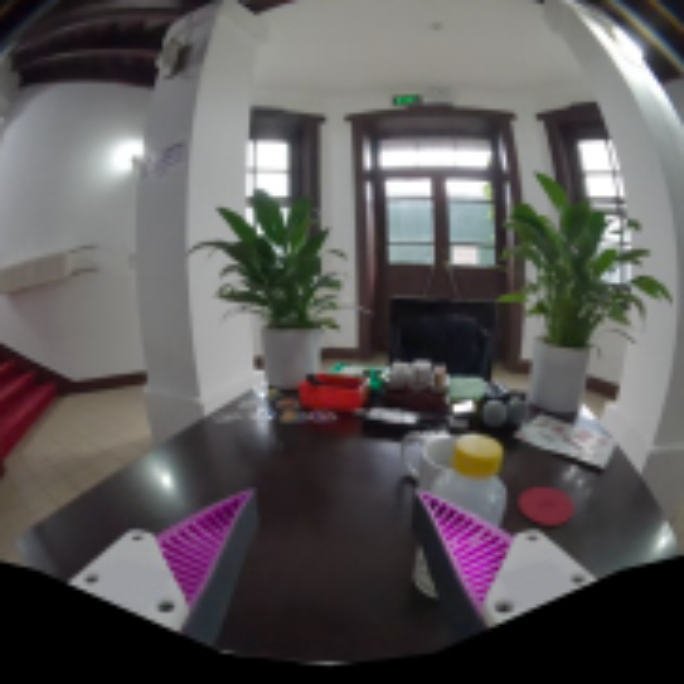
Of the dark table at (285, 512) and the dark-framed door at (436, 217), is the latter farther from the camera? yes
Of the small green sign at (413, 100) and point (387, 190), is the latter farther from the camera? yes
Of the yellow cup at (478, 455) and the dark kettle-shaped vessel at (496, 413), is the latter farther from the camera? yes
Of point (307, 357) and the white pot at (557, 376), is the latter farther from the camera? no
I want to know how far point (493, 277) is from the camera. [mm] The camera sees point (493, 277) at a depth of 3443 mm.
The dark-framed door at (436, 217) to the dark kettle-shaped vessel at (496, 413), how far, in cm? In the real scene, the dark-framed door at (436, 217) and the dark kettle-shaped vessel at (496, 413) are separated by 346 cm, point to point.
